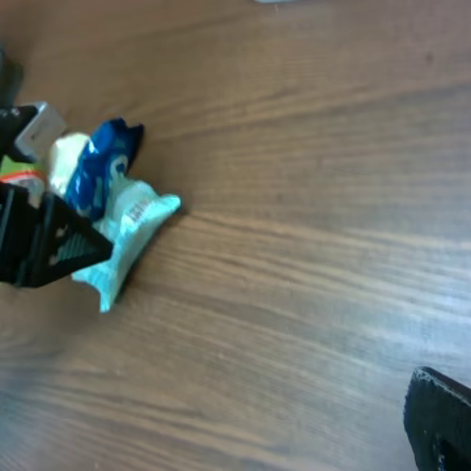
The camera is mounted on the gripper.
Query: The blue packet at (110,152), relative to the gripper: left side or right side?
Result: Left
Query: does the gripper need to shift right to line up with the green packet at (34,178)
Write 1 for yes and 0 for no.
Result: 0
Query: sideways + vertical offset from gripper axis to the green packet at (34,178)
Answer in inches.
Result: Left by 7.2 inches, down by 2.6 inches
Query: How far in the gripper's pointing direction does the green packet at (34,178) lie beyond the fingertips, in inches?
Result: 14.8 inches
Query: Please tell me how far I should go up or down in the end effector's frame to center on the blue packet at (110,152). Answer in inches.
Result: Down by 1.3 inches
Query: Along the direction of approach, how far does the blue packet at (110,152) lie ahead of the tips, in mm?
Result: 357 millimeters
